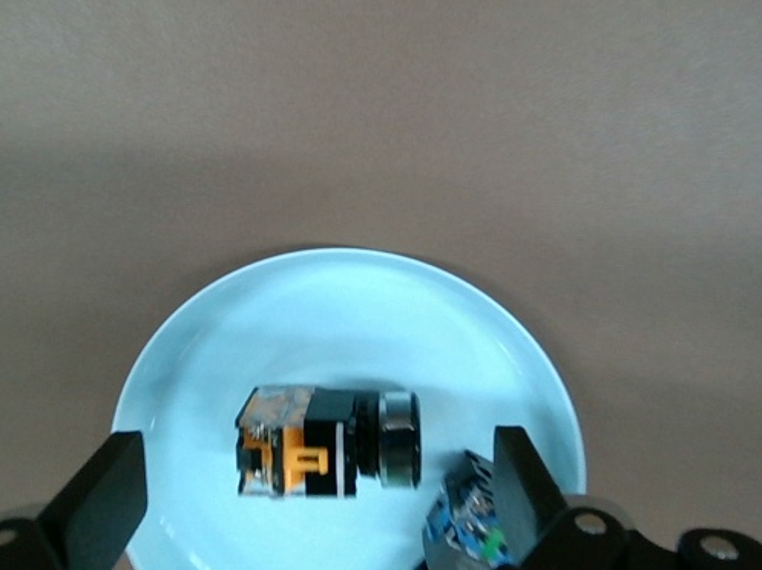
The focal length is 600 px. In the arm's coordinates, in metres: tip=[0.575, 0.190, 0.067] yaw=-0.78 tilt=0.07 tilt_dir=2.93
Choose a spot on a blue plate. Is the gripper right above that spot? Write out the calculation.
Blue plate: pixel (336, 317)
Spot straight below the gripper: (346, 348)
Error right in the image ≈ -0.004 m
Error up in the image ≈ 0.013 m
Image right, in the arm's axes = (cos(yaw), sin(yaw)) = (cos(-0.78), sin(-0.78)) = (0.711, -0.703)
Image up, in the arm's axes = (-sin(yaw), cos(yaw)) = (0.703, 0.711)
Move = error right × image right + error up × image up = -0.004 × (0.711, -0.703) + 0.013 × (0.703, 0.711) = (0.006, 0.012) m
Goal = tip + move = (0.575, 0.190) + (0.006, 0.012) = (0.581, 0.202) m
Length of the move = √(0.006² + 0.012²) = 0.013 m
Lined up (within 0.02 m)? 0.013 < 0.02, so yes
